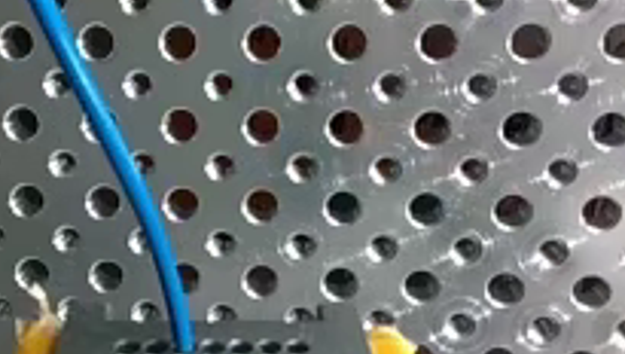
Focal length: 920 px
The point at 211,120 is at a depth of 22.4 centimetres.
The camera is separated from the point at 260,41 by 22.3 centimetres.
The scene depth at the point at 364,47 is 22.2 centimetres.
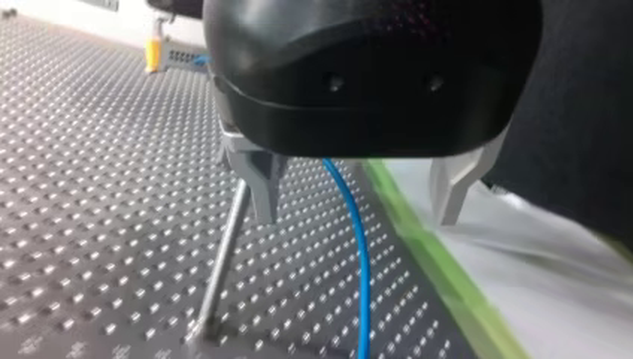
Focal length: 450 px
The thin upright post located at 223,262 is at a depth of 23.9 centimetres.
The camera is separated from the point at 487,193 by 79.2 centimetres.
The scene depth at the point at 115,190 is 35.5 centimetres.
